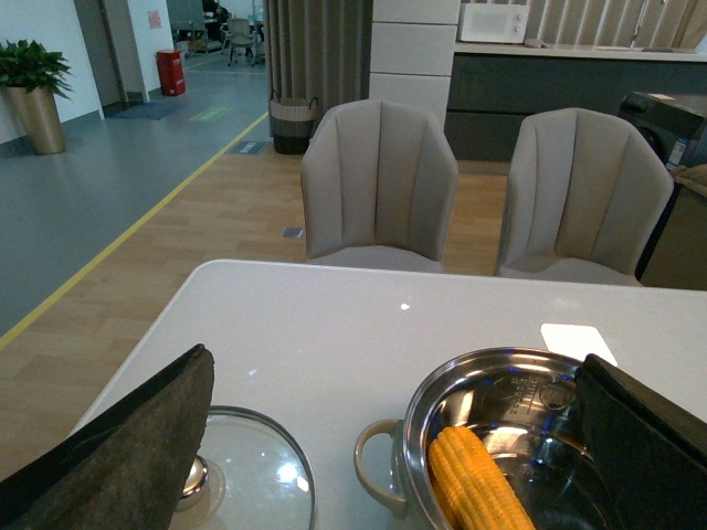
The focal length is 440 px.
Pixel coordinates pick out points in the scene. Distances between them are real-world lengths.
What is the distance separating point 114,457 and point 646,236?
156.5 cm

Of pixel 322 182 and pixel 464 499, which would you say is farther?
pixel 322 182

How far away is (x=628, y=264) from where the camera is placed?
4.521 ft

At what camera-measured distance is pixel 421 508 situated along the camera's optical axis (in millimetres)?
305

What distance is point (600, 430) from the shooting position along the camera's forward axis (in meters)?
0.09

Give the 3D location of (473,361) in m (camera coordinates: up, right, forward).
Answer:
(-0.084, 0.113, 0.412)

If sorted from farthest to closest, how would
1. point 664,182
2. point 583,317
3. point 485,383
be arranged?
point 664,182, point 583,317, point 485,383

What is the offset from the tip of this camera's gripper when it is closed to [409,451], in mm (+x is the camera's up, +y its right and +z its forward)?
(-118, 36, 240)

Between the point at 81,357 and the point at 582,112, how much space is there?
201.0 centimetres

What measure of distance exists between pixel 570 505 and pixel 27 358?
6.596 ft

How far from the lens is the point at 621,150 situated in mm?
1300

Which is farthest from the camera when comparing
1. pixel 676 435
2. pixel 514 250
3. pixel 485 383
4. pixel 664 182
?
pixel 514 250

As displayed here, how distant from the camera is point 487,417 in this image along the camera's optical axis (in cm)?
41.8

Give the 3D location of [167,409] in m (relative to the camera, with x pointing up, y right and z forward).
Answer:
(-0.024, -0.033, 0.078)

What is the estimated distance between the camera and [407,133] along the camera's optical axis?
1370 millimetres

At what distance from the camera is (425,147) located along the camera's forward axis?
4.462ft

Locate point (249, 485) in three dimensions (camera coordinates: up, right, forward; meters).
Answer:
(-0.222, -0.107, 0.455)

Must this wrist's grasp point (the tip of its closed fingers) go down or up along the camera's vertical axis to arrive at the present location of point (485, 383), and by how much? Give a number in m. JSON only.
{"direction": "down", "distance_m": 0.083}

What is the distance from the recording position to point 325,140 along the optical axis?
1358mm

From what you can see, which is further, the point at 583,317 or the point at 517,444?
the point at 583,317

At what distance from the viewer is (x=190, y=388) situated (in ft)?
0.28

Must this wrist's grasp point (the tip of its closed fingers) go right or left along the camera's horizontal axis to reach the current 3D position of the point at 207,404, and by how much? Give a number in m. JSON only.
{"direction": "left", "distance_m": 0.041}

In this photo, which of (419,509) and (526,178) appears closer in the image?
(419,509)

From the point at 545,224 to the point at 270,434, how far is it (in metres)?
1.23

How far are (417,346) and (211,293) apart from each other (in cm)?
37.0

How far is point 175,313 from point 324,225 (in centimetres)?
81.0

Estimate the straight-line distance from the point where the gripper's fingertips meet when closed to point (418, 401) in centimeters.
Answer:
29.6
